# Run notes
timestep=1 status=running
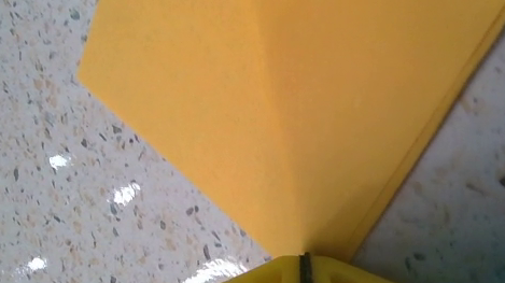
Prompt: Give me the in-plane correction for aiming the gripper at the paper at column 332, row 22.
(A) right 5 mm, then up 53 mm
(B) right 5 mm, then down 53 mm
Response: A

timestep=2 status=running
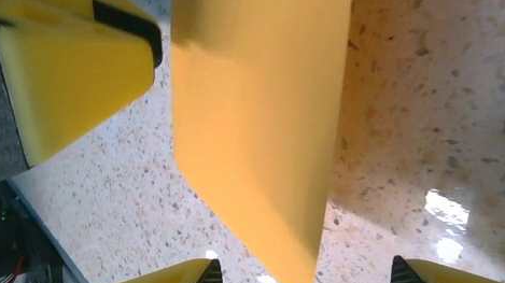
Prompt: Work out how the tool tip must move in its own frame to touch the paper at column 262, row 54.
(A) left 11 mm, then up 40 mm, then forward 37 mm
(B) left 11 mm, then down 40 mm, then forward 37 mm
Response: A

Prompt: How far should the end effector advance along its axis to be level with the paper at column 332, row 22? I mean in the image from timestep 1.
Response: 16 mm

